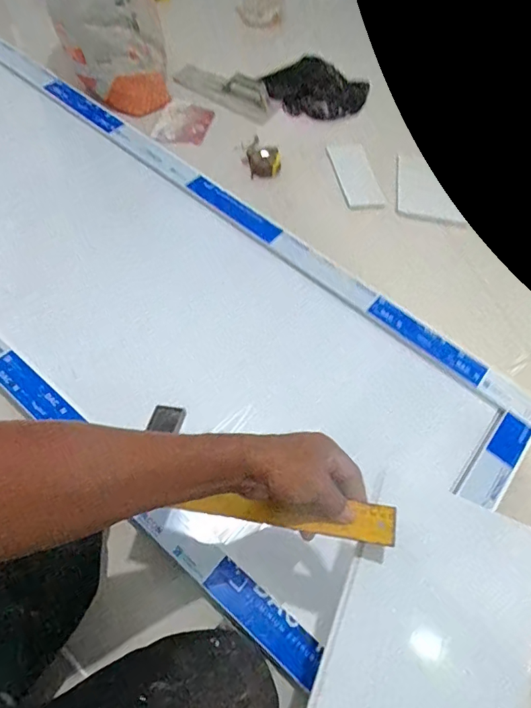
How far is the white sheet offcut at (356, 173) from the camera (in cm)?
108.3
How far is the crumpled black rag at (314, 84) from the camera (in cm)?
121.1
